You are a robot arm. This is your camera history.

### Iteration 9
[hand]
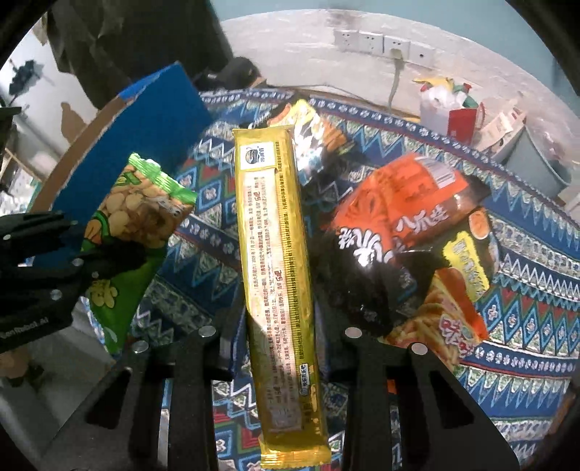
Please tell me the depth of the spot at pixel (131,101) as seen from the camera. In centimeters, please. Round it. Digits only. 17
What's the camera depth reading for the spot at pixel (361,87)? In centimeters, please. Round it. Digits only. 68

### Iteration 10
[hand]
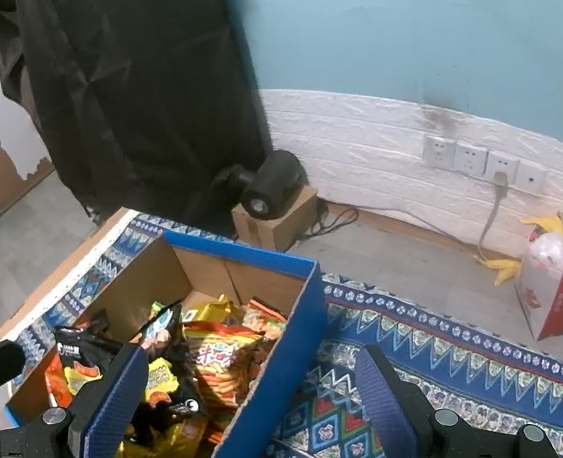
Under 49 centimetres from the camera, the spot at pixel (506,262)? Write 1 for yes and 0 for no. 0
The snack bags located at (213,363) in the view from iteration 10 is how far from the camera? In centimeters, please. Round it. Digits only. 26
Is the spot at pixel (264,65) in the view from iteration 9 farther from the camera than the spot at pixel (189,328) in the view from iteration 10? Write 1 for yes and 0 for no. 1
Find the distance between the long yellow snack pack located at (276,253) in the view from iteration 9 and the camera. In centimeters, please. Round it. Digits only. 10
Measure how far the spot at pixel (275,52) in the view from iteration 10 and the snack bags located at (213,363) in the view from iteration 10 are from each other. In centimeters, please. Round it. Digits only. 86
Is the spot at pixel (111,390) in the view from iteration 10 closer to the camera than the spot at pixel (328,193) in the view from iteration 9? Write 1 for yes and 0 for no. 1
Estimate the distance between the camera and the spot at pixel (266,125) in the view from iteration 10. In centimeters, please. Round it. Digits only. 105
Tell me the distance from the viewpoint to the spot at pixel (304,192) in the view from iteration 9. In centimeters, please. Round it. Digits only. 22
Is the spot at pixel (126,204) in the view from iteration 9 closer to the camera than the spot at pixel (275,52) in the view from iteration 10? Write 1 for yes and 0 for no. 1
